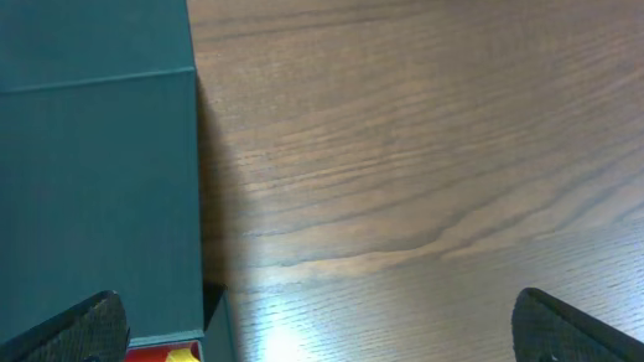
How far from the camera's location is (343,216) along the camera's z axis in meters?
0.314

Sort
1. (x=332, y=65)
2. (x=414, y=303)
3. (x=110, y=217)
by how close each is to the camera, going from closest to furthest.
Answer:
(x=110, y=217)
(x=332, y=65)
(x=414, y=303)

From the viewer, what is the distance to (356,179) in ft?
1.022

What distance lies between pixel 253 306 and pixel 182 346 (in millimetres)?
78

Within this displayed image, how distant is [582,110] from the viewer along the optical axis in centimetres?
32.1

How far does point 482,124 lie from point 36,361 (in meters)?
0.312

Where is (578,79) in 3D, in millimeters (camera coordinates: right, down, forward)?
(203, -80, 318)

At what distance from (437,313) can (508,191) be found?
113mm

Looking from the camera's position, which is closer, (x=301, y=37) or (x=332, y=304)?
(x=301, y=37)

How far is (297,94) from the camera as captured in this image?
0.301 metres

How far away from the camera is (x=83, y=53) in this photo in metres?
0.285

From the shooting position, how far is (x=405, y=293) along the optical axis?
1.063 feet

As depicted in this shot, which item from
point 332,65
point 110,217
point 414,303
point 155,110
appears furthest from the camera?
point 414,303

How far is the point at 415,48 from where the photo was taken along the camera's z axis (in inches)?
12.01

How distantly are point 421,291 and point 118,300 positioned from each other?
0.271m

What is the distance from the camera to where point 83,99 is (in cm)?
28.3

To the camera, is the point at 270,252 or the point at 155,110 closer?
the point at 155,110

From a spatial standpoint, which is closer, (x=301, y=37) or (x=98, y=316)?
(x=98, y=316)

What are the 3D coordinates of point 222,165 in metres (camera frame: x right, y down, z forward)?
(-0.075, -0.012, 0.302)

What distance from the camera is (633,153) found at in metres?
0.327

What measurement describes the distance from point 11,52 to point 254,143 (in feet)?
0.610

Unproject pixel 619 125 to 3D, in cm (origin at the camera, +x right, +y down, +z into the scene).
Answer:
(23.9, -4.4, 32.4)

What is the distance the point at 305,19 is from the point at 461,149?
0.156 metres
